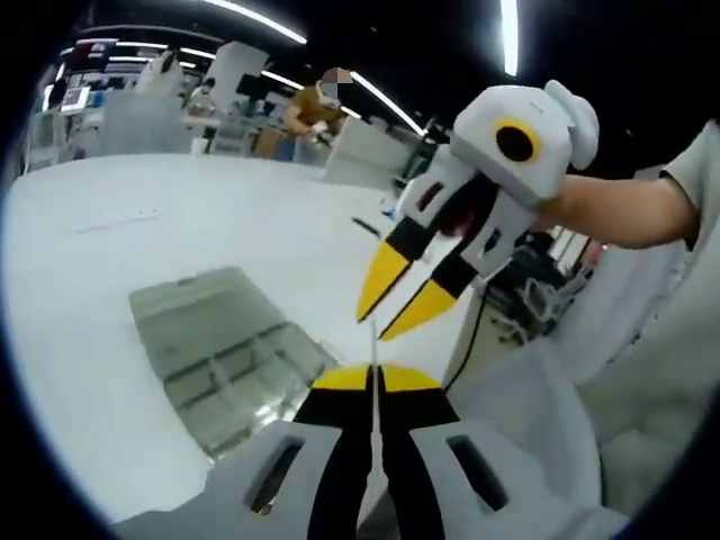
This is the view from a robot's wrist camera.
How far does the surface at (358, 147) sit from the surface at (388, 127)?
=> 12.8 feet
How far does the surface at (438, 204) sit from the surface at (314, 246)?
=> 1.4 feet
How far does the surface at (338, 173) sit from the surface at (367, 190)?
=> 1.0 feet
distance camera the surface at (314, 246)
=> 1.7 feet
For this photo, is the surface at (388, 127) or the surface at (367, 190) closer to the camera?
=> The surface at (367, 190)
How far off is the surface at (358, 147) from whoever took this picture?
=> 4.1 feet
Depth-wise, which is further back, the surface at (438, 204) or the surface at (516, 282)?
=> The surface at (516, 282)
